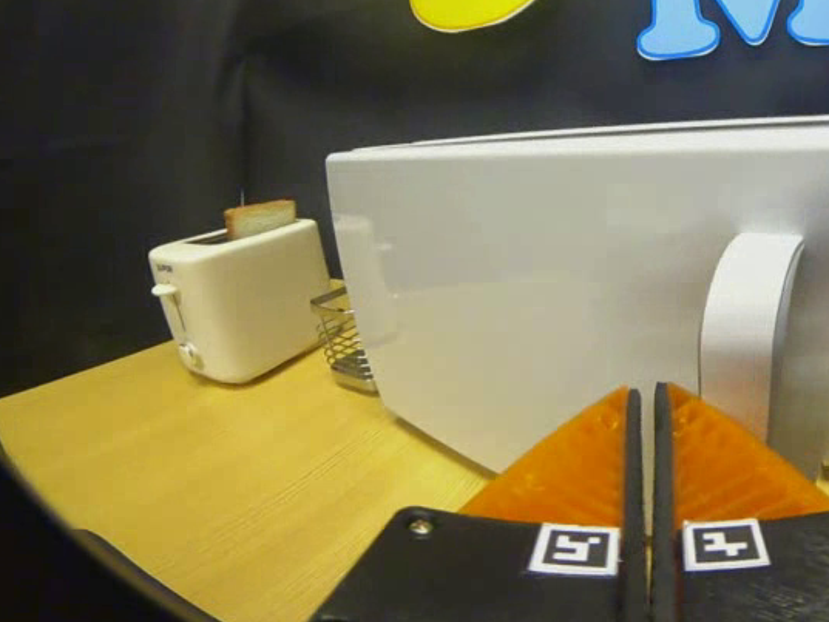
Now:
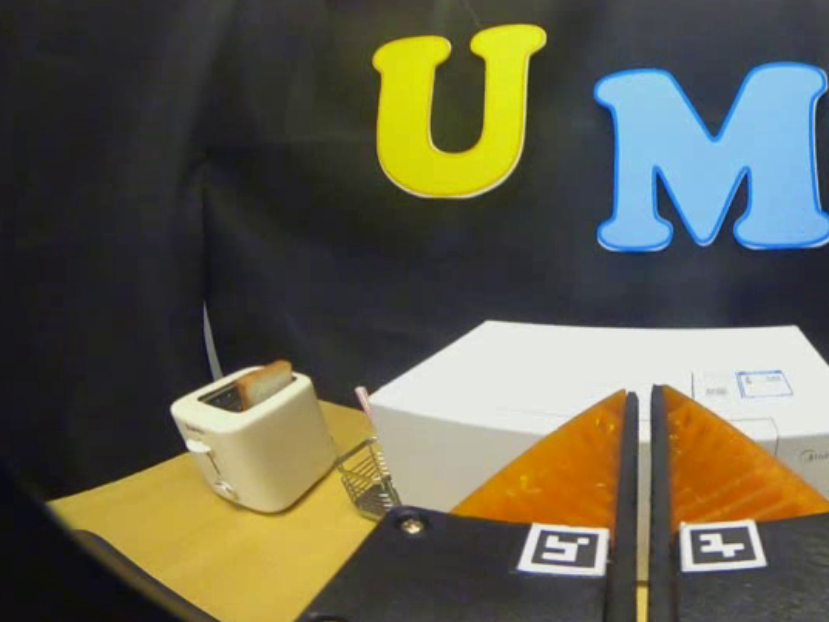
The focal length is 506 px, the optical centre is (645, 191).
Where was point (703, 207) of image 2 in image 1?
[750, 4]
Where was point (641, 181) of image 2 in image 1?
out of view
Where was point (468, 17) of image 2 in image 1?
out of view
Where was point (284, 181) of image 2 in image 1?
[321, 54]
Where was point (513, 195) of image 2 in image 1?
[548, 21]
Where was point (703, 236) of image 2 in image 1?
[753, 35]
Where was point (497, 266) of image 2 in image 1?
[537, 95]
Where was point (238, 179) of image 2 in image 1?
[277, 65]
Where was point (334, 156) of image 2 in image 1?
[369, 17]
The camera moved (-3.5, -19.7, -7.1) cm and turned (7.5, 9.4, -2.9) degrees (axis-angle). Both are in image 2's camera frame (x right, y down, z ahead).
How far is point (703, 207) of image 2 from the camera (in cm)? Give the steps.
Match in image 1: (750, 4)
Lens distortion: too large to triangulate
Depth ≈ 68.3 cm
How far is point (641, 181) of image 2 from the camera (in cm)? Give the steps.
Match in image 1: out of view, so can't triangulate
Depth ≈ 69.4 cm
